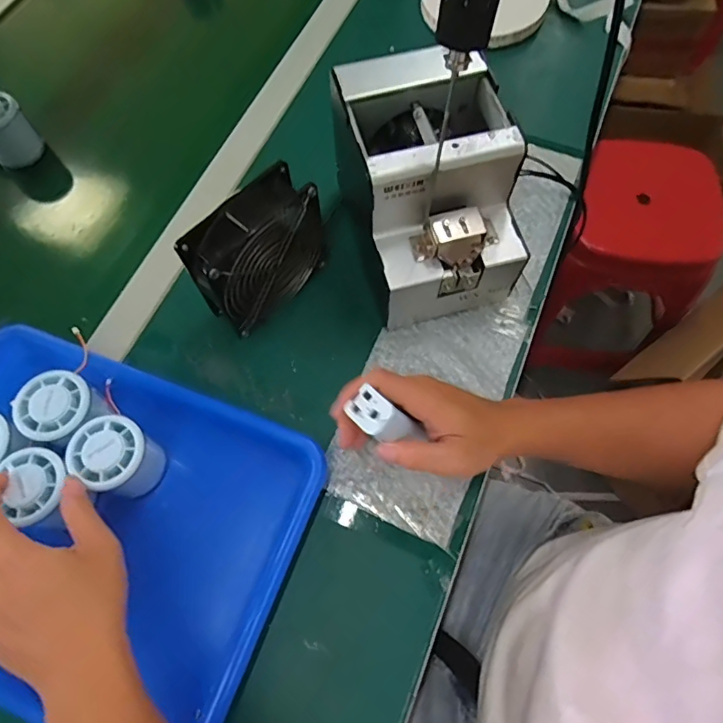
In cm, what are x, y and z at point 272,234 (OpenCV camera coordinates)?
(-7.6, -10.8, 43.0)

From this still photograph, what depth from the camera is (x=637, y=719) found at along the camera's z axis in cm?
24.5

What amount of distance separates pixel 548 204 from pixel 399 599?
415 millimetres

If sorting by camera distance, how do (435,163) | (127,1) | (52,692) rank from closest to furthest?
(52,692) → (435,163) → (127,1)

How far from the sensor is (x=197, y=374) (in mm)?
464

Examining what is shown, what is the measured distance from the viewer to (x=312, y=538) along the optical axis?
42.1 cm

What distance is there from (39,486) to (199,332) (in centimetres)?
18.5

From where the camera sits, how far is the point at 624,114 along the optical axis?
125.0 cm

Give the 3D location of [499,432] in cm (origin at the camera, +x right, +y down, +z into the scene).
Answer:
(10.6, 5.4, 38.6)

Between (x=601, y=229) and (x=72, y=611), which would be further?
(x=601, y=229)

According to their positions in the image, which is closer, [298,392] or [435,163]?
[435,163]

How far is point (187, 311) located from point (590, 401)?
38.0 cm

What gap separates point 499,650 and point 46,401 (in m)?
0.421

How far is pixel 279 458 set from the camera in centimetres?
43.6

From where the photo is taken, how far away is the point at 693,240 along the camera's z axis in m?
0.974

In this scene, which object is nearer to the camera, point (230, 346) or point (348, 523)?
point (348, 523)

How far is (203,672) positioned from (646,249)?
1.054 metres

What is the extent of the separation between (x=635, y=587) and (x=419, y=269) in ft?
0.886

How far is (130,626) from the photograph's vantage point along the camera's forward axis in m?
0.397

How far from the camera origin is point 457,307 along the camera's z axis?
1.569ft

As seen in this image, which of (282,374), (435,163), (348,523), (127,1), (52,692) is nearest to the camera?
(52,692)

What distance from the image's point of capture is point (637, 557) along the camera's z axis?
0.329 meters

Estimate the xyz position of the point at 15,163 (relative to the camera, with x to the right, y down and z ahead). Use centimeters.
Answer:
(-39.5, -22.6, 57.8)
